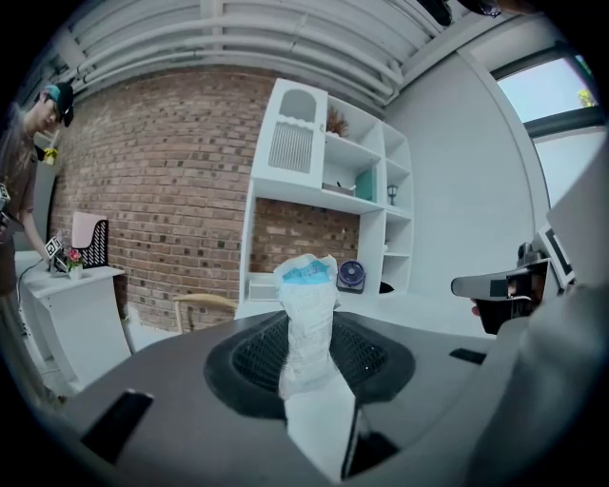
(1) For the log: distance between pixel (187,240) and the wad located at (306,313)?
A) 1612 millimeters
B) 5102 millimeters
C) 906 millimeters
D) 2868 millimeters
Solution: C) 906 millimeters
(2) Give me the range from the camera to pixel (363,238).
A) 907 millimeters
B) 412 millimeters
C) 1992 millimeters
Solution: A) 907 millimeters
(3) The wad located at (306,313) and pixel (339,190): which one is nearer to the camera?
A) the wad located at (306,313)
B) pixel (339,190)
Solution: A) the wad located at (306,313)
(4) Give me the range from the camera to pixel (343,112).
A) 406 millimeters
B) 729 millimeters
Solution: B) 729 millimeters
